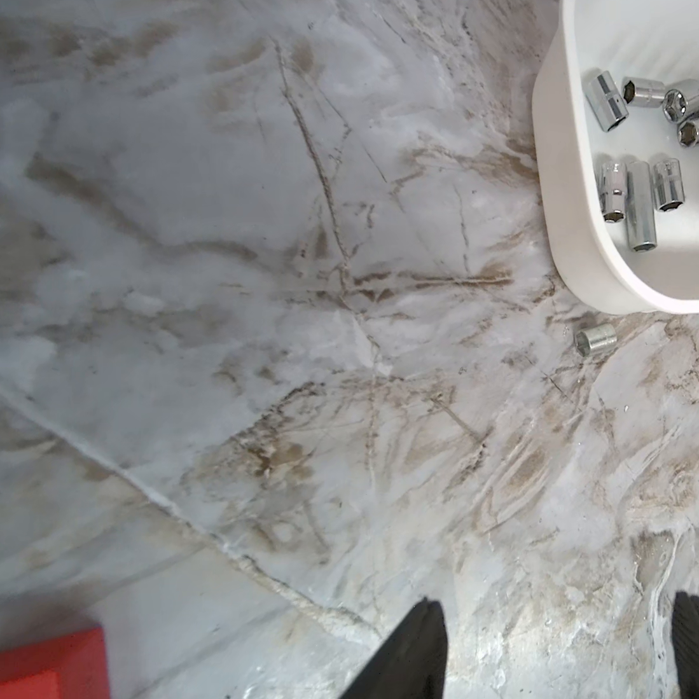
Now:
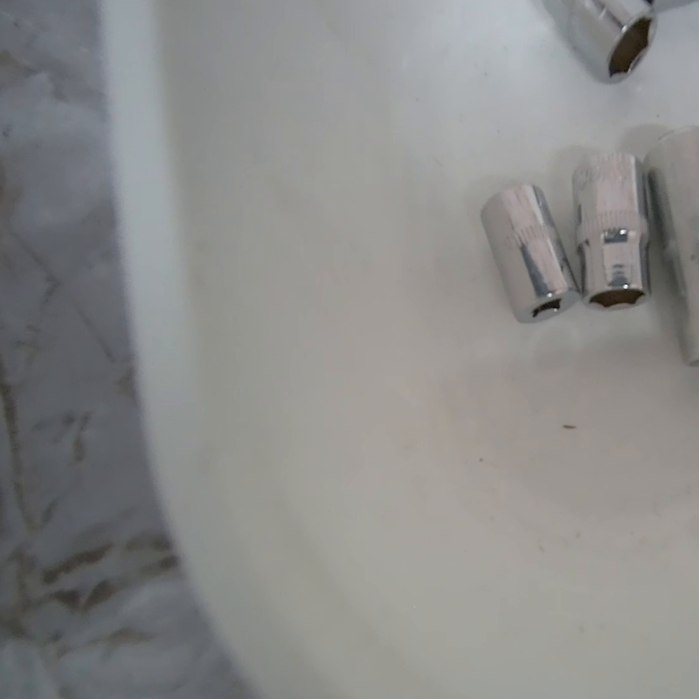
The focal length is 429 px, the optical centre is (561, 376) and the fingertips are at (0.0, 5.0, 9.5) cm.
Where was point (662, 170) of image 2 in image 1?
[632, 173]
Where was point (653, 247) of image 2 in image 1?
[624, 201]
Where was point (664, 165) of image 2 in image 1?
[633, 172]
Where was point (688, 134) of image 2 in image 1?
[643, 163]
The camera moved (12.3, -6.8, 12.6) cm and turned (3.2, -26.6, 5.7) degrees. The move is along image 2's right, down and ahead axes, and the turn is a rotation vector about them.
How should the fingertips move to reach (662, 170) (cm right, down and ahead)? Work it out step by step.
Same point in image 1: (632, 173)
Lens distortion: small
Corrected for the turn = (632, 173) rotated by (-3.2, 26.6, -5.7) degrees = (841, 147)
Shift in x = 841 − 662 = 179 px
Pixels from centre = 841 − 561 = 280 px
Depth = (focal length × move right − pixels from centre × move ahead) / shift = (429 × 12.3 − 280 × 12.6) / 179 = (5276.7 − 3528) / 179 = 1748.7 / 179 = 9.8 cm
Right of the camera ≈ 2.3 cm
Down from the camera ≈ -4.4 cm
Offset = (right, down, depth) − fingertips = (2.3, -4.4, 9.8) − (0.0, 5.0, 9.5) = (2.3, -9.4, 0.3) cm
Would the fingertips close on that exact spot? no
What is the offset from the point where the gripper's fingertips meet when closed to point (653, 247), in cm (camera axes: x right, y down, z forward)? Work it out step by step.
Same point in image 1: (624, 201)
Lens distortion: small
Corrected for the turn = (624, 201) rotated by (-3.2, 26.6, -5.7) degrees = (834, 181)
Shift in x = 834 − 653 = 181 px
Pixels from centre = 834 − 561 = 273 px
Depth = (focal length × move right − pixels from centre × move ahead) / shift = (429 × 12.3 − 273 × 12.6) / 181 = (5276.7 − 3439.8) / 181 = 1836.9 / 181 = 10.1 cm
Right of the camera ≈ 2.2 cm
Down from the camera ≈ -2.9 cm
Offset = (right, down, depth) − fingertips = (2.2, -2.9, 10.1) − (0.0, 5.0, 9.5) = (2.2, -7.9, 0.6) cm
Would the fingertips close on that exact spot? no
